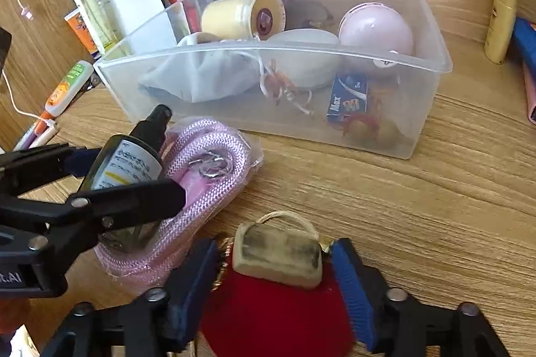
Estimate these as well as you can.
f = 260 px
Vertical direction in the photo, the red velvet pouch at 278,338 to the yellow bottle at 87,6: up.
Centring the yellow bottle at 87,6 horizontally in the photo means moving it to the right.
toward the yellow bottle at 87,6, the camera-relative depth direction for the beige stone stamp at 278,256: farther
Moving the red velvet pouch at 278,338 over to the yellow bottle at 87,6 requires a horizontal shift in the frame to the left.
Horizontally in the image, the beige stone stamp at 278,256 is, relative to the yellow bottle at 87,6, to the right.
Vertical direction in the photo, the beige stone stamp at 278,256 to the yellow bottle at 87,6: up.
